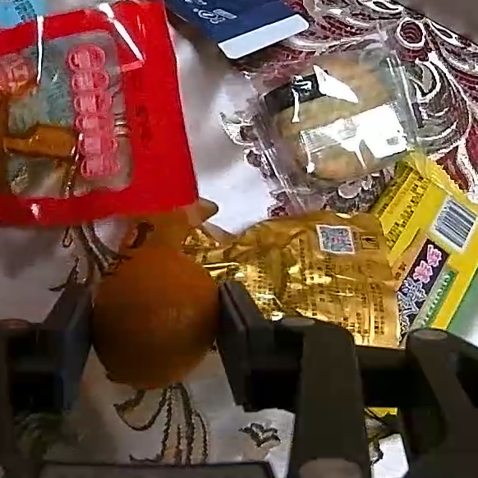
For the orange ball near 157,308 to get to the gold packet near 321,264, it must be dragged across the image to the right.
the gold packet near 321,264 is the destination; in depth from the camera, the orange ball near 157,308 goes farther
